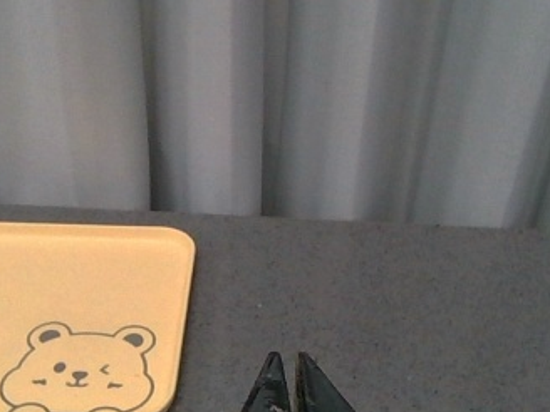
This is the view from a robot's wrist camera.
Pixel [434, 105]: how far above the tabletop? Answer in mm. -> 106mm
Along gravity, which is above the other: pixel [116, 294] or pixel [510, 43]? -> Pixel [510, 43]
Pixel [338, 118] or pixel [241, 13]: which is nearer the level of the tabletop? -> Pixel [338, 118]
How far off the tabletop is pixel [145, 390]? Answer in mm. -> 0mm
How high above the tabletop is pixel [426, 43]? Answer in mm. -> 165mm
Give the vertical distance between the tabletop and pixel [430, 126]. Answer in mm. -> 85mm
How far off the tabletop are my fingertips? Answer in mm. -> 271mm
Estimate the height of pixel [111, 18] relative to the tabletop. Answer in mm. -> 193mm
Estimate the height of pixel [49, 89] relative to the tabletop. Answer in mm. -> 129mm
